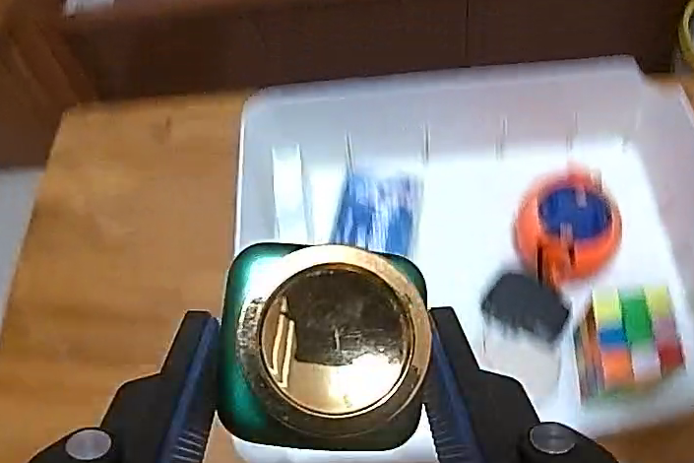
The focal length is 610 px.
Question: In the real world, how wide is the round gold compact at column 338, row 338? (Unit: centimetres) A rough figure will do. Tell me briefly.
Answer: Just about 3 centimeters.

Question: Between the round gold compact at column 338, row 338 and the white plastic bin at column 479, row 133, which is further from where the shot was taken? Tell me briefly.
Answer: Probably the white plastic bin.

